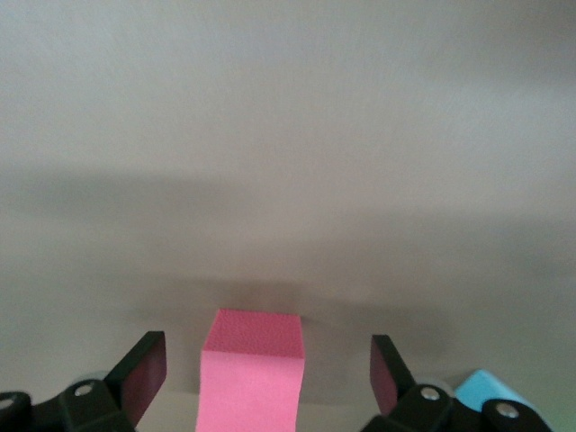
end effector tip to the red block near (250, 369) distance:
14 millimetres
